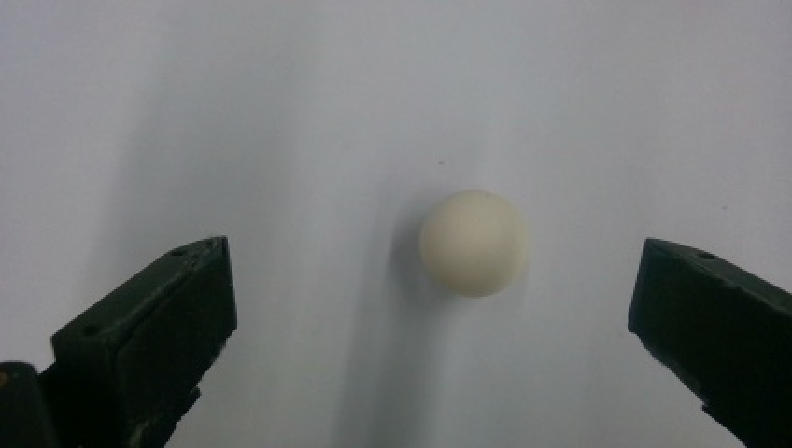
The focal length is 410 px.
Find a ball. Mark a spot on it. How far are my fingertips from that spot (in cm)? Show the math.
Where the fingertips would meet: pixel (430, 251), depth ≈ 11.4 cm
Ball: pixel (473, 243), depth ≈ 14.0 cm
Ahead = object depth - fingertip depth = 14.0 - 11.4 = 2.6 cm
Right of the fingertips ≈ 1.7 cm
Down from the fingertips ≈ -0.1 cm
Total distance = sqrt(ahead^2 + right^2 + down^2) = sqrt(2.6^2 + 1.7^2 + (-0.1)^2) = 3.1 cm
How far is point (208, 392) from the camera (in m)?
0.173
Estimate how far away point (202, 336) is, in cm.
7.3
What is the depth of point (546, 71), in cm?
18.9
